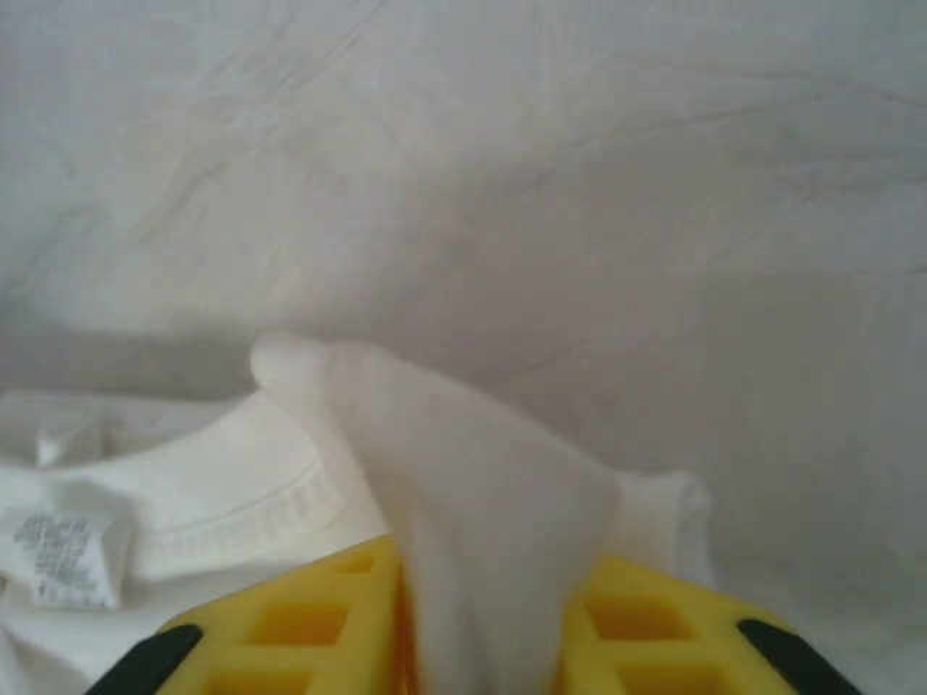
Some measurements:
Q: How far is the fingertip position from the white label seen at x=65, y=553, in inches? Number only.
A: 3.6
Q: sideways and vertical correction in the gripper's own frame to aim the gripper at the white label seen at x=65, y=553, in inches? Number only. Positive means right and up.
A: [-3.4, -0.9]
